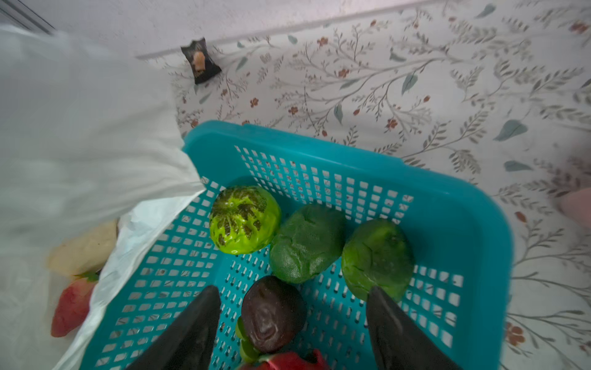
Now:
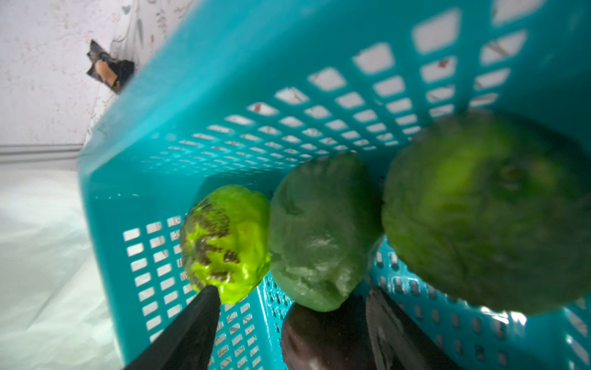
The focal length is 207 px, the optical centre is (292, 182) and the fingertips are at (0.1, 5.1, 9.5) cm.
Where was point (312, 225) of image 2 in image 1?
[317, 230]
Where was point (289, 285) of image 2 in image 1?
[286, 254]
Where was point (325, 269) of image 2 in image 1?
[312, 253]
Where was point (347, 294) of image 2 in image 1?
[311, 274]
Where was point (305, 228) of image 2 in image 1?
[313, 230]
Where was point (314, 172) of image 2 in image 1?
[323, 210]
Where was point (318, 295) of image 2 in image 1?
[299, 266]
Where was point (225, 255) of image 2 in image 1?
[255, 221]
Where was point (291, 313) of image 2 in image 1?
[265, 278]
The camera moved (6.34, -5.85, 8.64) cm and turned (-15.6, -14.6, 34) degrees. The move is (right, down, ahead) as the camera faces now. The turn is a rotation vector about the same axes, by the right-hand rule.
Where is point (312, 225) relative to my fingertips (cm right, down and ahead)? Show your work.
Match in image 1: (317, 230)
Lens distortion: small
Corrected for the turn = (317, 230) rotated by (15.6, 14.6, -34) degrees = (378, 138)
Parallax in y = 138 - 225 = -87 px
Pixels from centre = 138 - 182 = -44 px
Depth = (focal length × move down - pixels from centre × move ahead) / parallax = (207 × (-5.85) - (-44) × 8.64) / (-87) = (-1210.95 - (-380.16)) / (-87) = -830.79 / (-87) = 9.5 cm
Right of the camera ≈ 0.9 cm
Down from the camera ≈ 1.8 cm
From the fingertips = (right, down, depth) - fingertips = (0.9, 1.8, 9.5) - (0.1, 5.1, 9.5) = (0.8, -3.3, 0.0) cm
Between the fingers? no
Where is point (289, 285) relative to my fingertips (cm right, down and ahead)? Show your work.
Match in image 1: (286, 254)
Lens distortion: small
Corrected for the turn = (286, 254) rotated by (15.6, 14.6, -34) degrees = (361, 175)
Parallax in y = 175 - 285 = -110 px
Pixels from centre = 175 - 182 = -7 px
Depth = (focal length × move down - pixels from centre × move ahead) / parallax = (207 × (-5.85) - (-7) × 8.64) / (-110) = (-1210.95 - (-60.48)) / (-110) = -1150.47 / (-110) = 10.5 cm
Right of the camera ≈ -0.1 cm
Down from the camera ≈ 4.9 cm
From the fingertips = (right, down, depth) - fingertips = (-0.1, 4.9, 10.5) - (0.1, 5.1, 9.5) = (-0.2, -0.2, 1.0) cm
Between the fingers? maybe
